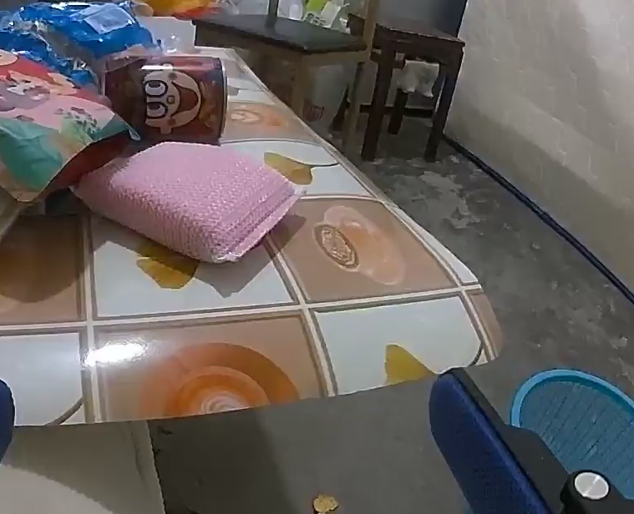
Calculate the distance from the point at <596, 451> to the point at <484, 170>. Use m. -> 1.358 m
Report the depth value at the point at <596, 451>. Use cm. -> 64.9 cm
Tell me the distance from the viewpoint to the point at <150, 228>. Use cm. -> 25.4 cm
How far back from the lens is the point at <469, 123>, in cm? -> 191.0 cm
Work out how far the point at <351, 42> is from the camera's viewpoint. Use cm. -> 133.1 cm
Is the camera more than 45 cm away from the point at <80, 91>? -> No
